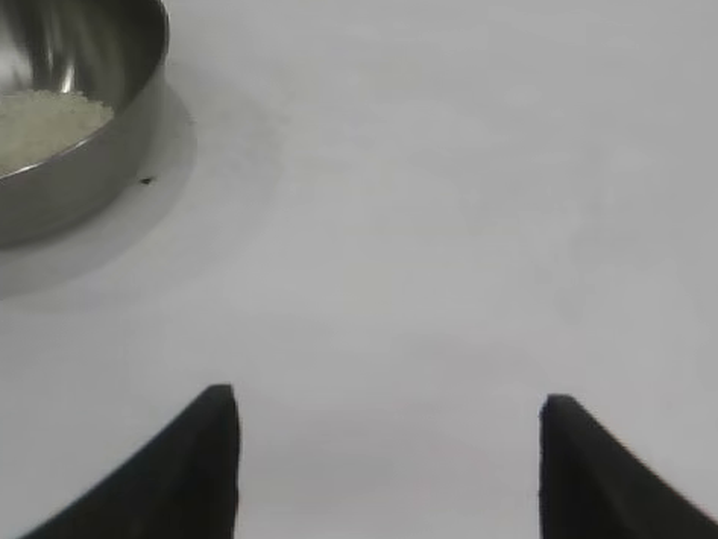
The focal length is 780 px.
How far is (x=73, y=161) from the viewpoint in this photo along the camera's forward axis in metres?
0.353

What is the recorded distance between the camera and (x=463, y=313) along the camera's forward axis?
1.235ft

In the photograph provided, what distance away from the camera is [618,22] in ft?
1.685

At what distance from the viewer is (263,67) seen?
0.487m

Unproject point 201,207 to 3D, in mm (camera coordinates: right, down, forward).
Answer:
(-84, -33, 418)

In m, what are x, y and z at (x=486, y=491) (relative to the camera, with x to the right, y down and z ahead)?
(0.054, 0.093, 0.330)

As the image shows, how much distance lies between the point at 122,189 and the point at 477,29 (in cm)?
25.2

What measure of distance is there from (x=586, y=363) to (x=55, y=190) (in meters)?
0.257

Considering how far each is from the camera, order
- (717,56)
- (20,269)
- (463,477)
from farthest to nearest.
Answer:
(717,56), (20,269), (463,477)

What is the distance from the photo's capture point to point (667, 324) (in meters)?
0.374

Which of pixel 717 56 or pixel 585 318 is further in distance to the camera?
pixel 717 56

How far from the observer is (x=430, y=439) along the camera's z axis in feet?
1.120

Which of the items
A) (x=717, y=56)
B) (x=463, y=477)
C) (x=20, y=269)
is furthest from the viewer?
(x=717, y=56)

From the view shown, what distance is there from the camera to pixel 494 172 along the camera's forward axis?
0.431 meters

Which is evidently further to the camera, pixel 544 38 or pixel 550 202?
pixel 544 38

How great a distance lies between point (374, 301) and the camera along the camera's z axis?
380mm

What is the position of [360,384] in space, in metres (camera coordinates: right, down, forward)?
(0.001, 0.052, 0.355)

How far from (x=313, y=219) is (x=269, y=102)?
9.8cm

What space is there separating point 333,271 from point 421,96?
0.141m

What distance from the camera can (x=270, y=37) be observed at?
1.657 ft

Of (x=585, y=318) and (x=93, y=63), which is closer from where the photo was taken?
(x=585, y=318)

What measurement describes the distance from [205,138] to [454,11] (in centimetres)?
19.7

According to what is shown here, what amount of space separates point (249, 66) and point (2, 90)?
0.461ft
